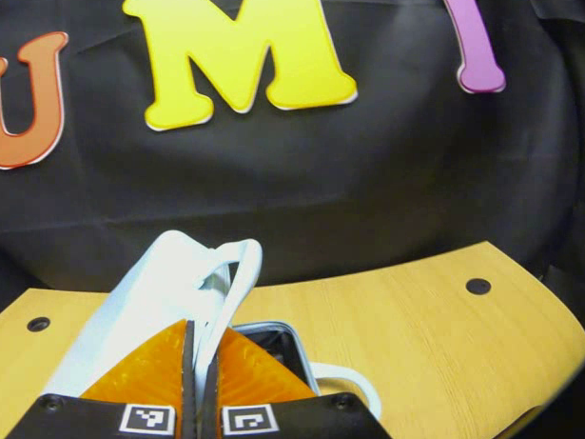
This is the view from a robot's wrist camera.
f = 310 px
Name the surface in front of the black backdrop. A light wooden table
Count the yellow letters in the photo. There is one yellow letter.
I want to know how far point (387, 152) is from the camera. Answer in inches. The camera sees point (387, 152) at a depth of 19 inches.
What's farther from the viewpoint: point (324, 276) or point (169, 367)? Of point (324, 276) and point (169, 367), the more distant from the viewpoint is point (324, 276).
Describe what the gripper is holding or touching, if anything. The gripper's orange fingers are holding part of a white, strap-like or cloth-like item.
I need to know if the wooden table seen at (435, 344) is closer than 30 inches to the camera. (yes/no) Yes
